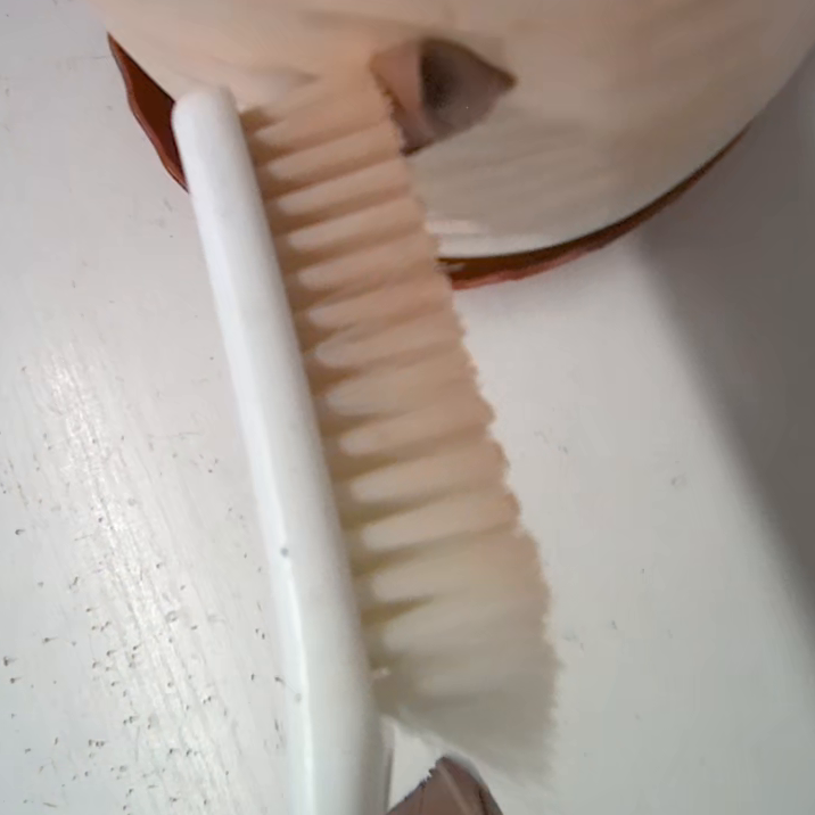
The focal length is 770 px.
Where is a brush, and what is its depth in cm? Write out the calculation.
Pixel: (404, 568)
Edges: (274, 609), (542, 579)
Span in pixels = √((542 − 274)² + (609 − 579)²) = 270 px
Real span ≈ 3.0 cm
Distance = focal length × real span / span in pixels = 770 × 3.0 / 270 = 8.6 cm
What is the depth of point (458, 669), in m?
0.082
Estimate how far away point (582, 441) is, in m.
0.234
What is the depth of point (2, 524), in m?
0.275
